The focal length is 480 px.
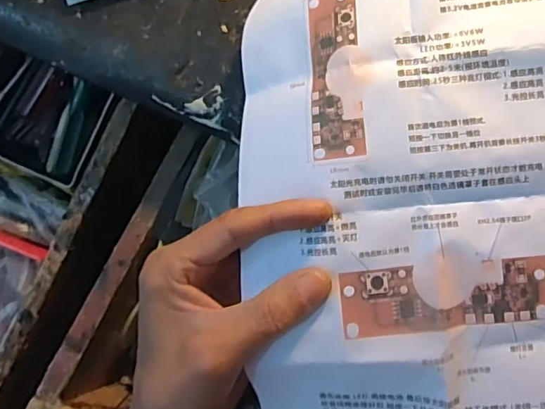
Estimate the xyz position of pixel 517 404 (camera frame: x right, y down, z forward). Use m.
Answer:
(0.125, 0.101, 0.244)

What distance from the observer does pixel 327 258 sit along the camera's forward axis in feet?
0.826

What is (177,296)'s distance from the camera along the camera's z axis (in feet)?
0.881

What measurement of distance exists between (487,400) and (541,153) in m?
0.128

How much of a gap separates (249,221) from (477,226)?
0.115 metres

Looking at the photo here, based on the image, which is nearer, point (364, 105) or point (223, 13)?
point (364, 105)

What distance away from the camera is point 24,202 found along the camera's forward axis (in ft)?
1.487

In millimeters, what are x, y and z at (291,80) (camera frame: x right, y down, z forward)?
(11, -69, 262)

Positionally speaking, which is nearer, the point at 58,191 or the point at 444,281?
the point at 444,281

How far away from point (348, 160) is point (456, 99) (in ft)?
0.205

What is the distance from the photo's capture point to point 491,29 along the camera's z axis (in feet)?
0.709

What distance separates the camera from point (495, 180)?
8.93 inches

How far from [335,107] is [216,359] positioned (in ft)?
0.440

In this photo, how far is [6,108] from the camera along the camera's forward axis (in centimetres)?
45.0

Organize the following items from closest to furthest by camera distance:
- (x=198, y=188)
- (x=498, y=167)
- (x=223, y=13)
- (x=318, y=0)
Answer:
(x=498, y=167) < (x=318, y=0) < (x=223, y=13) < (x=198, y=188)

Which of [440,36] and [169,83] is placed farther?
[169,83]

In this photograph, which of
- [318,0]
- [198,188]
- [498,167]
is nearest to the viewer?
[498,167]

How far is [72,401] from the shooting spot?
0.391 metres

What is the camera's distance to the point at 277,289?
0.818 feet

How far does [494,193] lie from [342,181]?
7.7 centimetres

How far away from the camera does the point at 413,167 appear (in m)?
0.234

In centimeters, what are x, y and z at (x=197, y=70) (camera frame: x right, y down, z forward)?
(-4.6, -8.9, 32.0)

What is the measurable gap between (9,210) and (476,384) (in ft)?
1.277
